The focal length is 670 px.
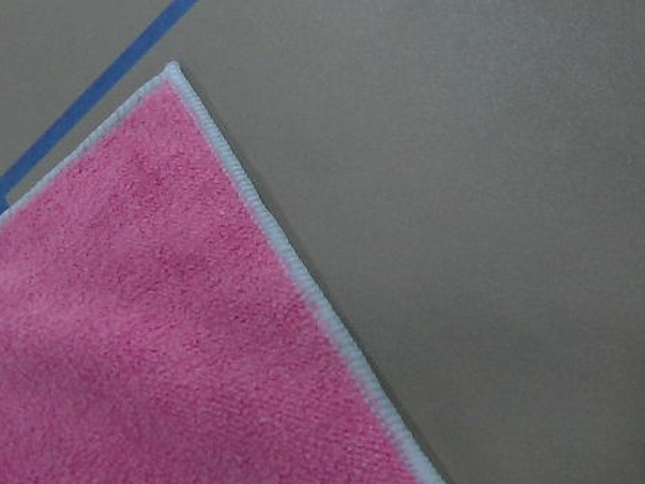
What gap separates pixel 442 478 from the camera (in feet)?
0.636

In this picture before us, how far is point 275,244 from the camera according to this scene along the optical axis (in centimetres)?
23.3

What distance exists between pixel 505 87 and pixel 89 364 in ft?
0.571

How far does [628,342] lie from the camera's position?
0.179 metres

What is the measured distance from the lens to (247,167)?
0.249 m

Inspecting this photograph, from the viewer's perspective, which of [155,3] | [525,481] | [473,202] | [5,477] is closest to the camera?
[525,481]

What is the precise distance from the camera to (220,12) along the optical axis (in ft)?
0.892

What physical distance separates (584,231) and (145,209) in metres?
0.160

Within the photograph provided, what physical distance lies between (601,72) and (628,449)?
10.8 centimetres

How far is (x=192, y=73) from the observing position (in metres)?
0.272

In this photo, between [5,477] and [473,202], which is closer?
[473,202]

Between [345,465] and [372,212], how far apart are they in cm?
7.8

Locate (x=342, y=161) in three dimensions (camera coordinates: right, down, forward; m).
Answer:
(0.007, -0.028, 0.231)

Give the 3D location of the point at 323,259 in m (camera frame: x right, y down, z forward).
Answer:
(0.001, 0.006, 0.226)

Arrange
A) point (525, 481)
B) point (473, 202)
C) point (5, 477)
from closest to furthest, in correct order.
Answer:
point (525, 481) < point (473, 202) < point (5, 477)

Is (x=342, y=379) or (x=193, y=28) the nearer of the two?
(x=342, y=379)

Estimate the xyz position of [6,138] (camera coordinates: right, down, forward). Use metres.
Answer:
(-0.143, -0.047, 0.313)

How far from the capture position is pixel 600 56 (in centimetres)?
19.8

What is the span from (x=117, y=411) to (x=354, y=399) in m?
0.089

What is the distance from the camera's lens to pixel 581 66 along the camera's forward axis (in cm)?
20.0

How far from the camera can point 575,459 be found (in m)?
0.180

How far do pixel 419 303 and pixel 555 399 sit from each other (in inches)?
1.89
